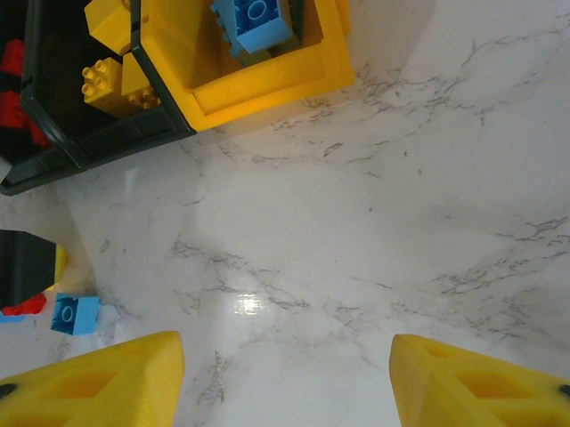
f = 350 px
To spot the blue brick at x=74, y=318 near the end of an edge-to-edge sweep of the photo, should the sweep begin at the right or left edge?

right

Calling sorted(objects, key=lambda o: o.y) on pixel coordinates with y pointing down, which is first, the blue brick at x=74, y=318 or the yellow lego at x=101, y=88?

the yellow lego

